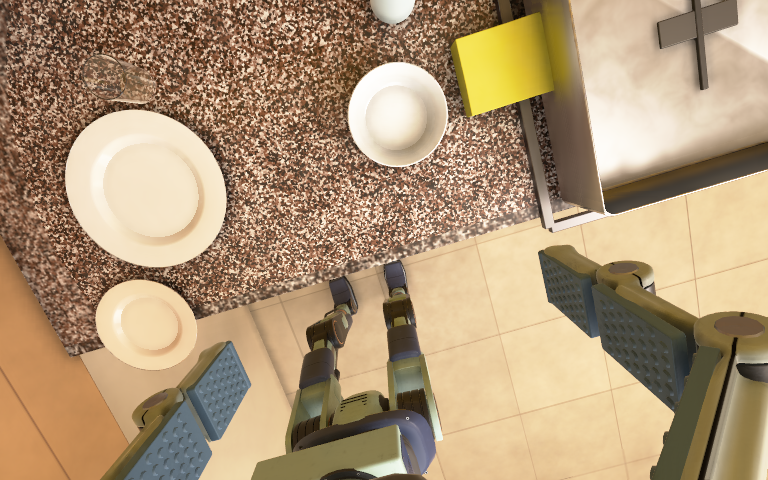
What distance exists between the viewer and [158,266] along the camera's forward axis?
660 mm

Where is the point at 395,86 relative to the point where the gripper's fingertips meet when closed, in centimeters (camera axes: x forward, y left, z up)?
(43.7, -1.6, 28.0)

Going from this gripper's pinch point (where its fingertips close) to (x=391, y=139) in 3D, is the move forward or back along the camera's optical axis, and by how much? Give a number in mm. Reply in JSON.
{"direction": "forward", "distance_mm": 457}

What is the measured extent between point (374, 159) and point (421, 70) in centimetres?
14.5

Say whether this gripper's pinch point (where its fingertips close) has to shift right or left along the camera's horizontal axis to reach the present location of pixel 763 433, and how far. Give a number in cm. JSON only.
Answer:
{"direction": "right", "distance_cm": 6.8}

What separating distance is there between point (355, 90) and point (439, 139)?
144 millimetres

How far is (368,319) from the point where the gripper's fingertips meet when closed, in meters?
1.596

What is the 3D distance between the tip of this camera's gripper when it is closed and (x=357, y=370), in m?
1.727

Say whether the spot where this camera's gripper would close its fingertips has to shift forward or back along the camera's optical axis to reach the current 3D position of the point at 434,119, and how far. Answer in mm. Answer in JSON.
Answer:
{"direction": "forward", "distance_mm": 438}

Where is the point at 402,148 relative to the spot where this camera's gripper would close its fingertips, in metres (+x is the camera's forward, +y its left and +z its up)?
(0.460, -0.029, 0.187)

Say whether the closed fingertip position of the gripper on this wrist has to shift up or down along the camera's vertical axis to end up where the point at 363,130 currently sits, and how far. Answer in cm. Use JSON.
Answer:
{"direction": "up", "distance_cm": 21.2}

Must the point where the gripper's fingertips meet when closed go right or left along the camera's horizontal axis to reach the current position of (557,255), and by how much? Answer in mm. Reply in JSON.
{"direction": "right", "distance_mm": 66}

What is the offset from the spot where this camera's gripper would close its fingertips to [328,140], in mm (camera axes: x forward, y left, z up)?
(462, 94, 200)

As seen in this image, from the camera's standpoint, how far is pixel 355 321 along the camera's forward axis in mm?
1731

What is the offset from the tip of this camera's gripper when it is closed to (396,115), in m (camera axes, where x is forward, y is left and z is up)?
(0.448, -0.018, 0.237)

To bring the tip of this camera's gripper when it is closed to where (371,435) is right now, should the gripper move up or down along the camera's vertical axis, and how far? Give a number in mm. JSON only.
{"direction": "down", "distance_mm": 309}

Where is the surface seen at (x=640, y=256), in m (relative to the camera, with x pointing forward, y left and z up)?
(1.677, -1.129, -0.073)

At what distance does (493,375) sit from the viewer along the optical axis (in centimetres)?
180.8

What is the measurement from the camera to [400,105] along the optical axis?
0.613 metres

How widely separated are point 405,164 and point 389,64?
0.145 metres
